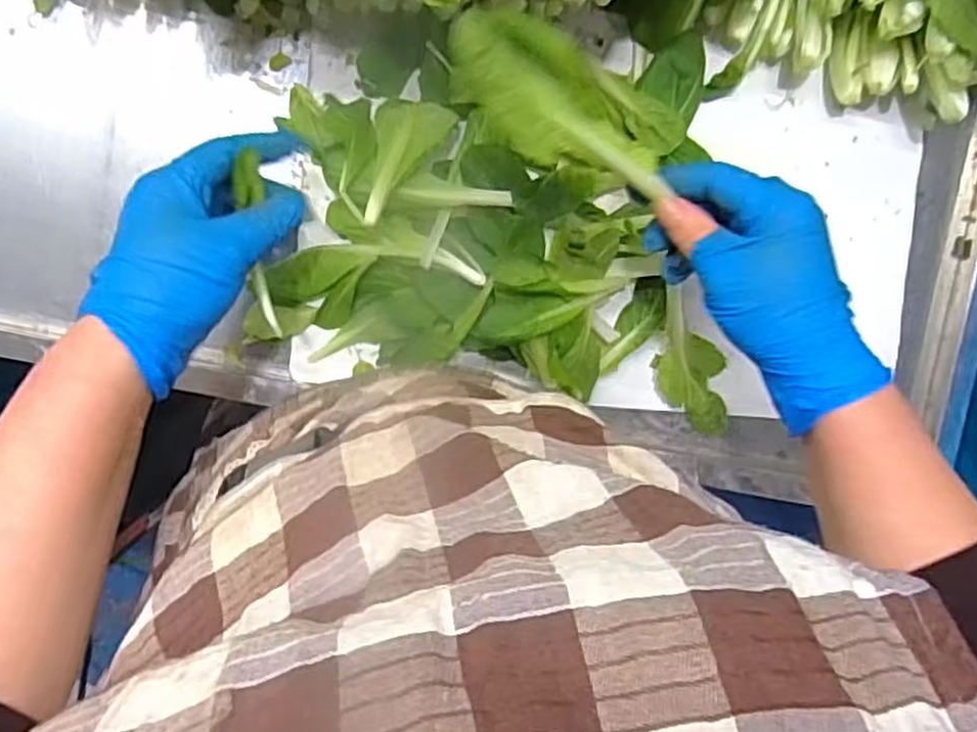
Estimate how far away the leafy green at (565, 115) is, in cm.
37.5
